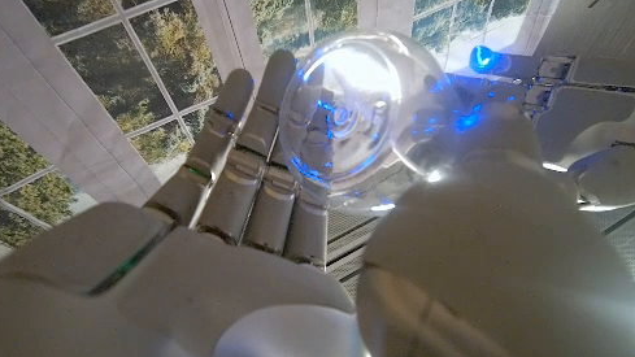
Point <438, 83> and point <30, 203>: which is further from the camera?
Point <30, 203> is the more distant one.
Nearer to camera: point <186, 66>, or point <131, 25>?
Point <131, 25> is nearer the lens.
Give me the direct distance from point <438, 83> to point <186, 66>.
Best guess: 56.2 cm.
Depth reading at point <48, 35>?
Estimated at 41.9 cm.
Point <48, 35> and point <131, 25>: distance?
Straight line: 12.3 cm.
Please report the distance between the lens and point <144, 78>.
52.8 cm from the camera.
